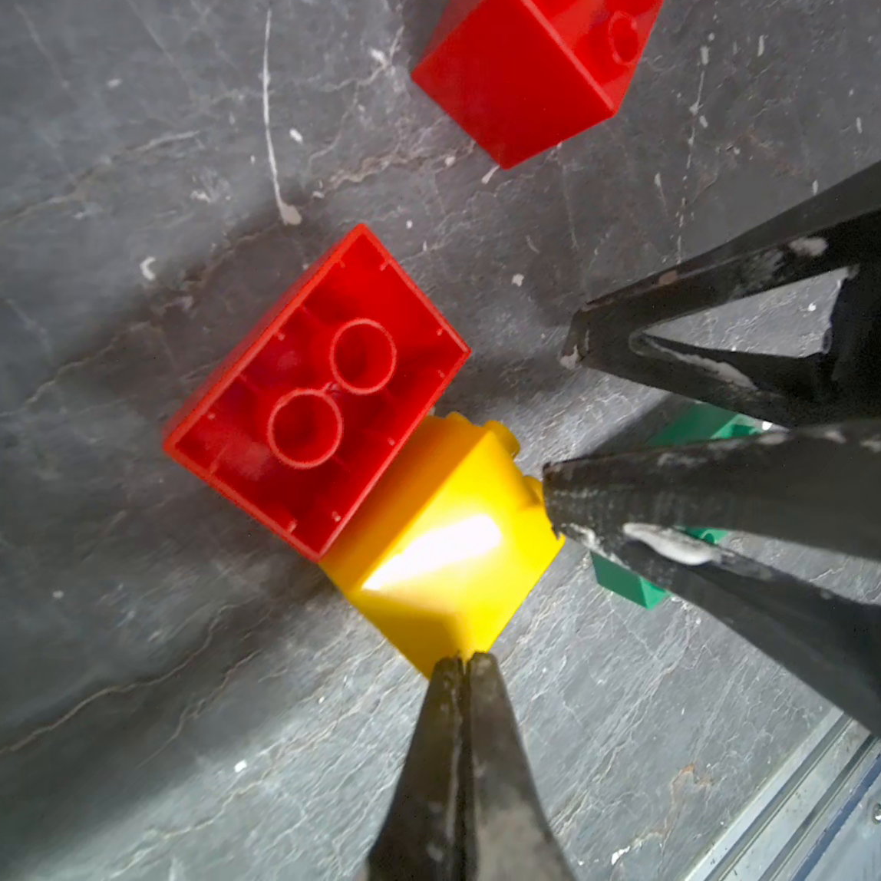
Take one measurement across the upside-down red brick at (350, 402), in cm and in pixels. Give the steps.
True size ≈ 3.2 cm
Opposite edges: (253, 329), (403, 443)
Size in the image = √((403 - 253)² + (443 - 329)²) = 188 px
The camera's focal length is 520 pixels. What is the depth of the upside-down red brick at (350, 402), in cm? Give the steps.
Distance = focal length · true size / size in the image = 520 · 3.2 / 188 = 8.9 cm
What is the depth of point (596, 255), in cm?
15.5
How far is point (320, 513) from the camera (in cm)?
9.5
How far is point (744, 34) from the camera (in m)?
0.189
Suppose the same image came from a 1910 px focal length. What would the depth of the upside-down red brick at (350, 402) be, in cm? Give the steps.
Distance = focal length · true size / size in the image = 1910 · 3.2 / 188 = 32.5 cm
